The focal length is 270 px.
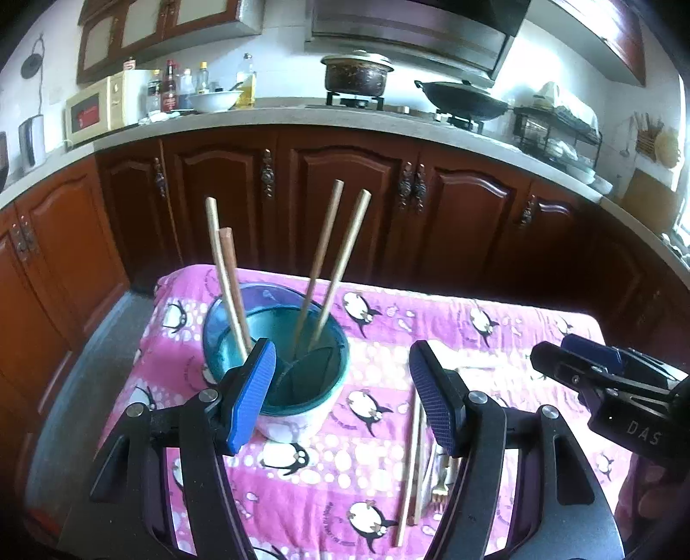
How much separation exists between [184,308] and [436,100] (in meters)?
1.01

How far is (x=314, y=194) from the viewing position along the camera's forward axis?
0.75m

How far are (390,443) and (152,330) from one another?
379 mm

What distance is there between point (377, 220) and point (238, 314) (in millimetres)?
643

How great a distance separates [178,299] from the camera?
0.36m

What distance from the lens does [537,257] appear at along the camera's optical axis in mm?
812

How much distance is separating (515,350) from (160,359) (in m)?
0.53

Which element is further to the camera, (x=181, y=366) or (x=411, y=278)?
(x=411, y=278)

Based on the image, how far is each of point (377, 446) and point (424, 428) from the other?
6.1cm

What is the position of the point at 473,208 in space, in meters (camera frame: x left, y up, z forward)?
(-0.413, 0.231, 0.736)

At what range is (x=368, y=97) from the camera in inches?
31.55

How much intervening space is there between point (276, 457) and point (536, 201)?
972mm

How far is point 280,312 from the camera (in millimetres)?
257

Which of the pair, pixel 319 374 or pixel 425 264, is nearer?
pixel 319 374

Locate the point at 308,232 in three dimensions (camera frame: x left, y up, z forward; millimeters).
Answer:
(102, 156, 829)

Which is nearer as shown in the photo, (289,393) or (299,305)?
(289,393)

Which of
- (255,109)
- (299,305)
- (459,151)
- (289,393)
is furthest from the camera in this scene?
(459,151)

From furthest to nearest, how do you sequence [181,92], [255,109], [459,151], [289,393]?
[181,92] > [459,151] > [255,109] > [289,393]

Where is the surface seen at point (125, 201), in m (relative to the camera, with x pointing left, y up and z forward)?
(0.835, 0.313, 0.743)

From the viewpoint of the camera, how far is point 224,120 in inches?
23.25

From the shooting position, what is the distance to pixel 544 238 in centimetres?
76.4

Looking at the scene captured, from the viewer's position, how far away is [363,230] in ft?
2.67

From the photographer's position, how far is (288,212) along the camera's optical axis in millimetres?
784
